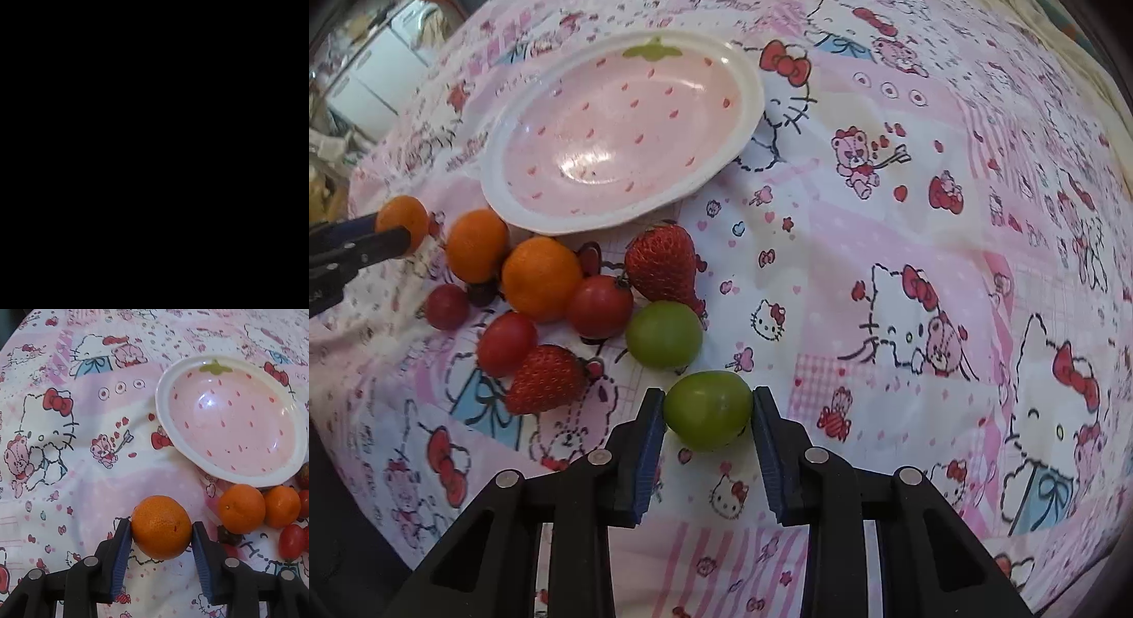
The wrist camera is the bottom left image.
the orange mandarin seen at [160, 536] width, estimated ... 4.0 centimetres
farther item, the orange mandarin seen at [160, 536] vs the pink cartoon-print cloth seen at [60, 452] ... the pink cartoon-print cloth
